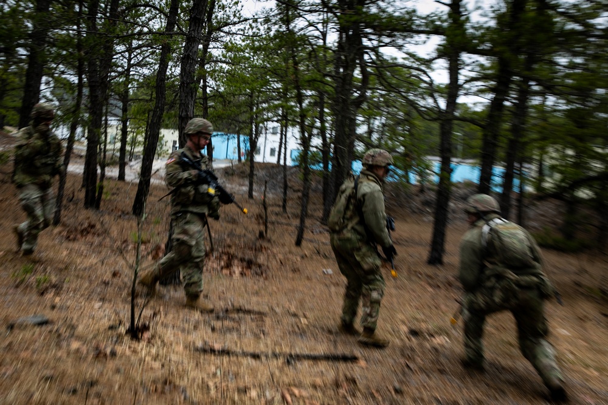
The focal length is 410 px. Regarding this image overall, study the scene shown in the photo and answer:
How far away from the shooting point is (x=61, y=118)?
857 cm

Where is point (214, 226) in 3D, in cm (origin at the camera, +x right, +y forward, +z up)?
(-282, 1309, -75)

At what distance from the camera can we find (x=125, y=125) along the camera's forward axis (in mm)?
19453

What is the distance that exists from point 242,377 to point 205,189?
2.54 m

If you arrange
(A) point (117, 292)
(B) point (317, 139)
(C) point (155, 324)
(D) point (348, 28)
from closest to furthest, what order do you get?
(C) point (155, 324), (A) point (117, 292), (D) point (348, 28), (B) point (317, 139)

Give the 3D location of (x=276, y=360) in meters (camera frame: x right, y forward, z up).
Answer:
(-0.27, 4.02, -1.54)

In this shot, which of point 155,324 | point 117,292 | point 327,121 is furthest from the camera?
point 327,121

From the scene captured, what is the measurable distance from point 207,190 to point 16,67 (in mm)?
6586

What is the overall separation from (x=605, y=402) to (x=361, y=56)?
8.14m

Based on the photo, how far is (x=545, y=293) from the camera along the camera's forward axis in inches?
160

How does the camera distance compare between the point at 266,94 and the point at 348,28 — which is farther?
the point at 266,94

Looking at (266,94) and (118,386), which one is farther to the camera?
(266,94)

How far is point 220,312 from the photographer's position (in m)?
5.49

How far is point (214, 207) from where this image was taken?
5.49 m

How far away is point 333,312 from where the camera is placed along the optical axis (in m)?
6.47

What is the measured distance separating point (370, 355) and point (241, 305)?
2.21 m

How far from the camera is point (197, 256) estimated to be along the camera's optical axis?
17.4 ft

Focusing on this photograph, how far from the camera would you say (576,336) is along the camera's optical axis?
691cm

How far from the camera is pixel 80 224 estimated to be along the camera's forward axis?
10031 millimetres

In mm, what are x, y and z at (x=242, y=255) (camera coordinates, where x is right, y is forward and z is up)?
(-1492, 9984, -1279)

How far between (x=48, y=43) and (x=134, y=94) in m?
11.1

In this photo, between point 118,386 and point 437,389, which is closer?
point 118,386

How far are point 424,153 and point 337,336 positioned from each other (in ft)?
16.9
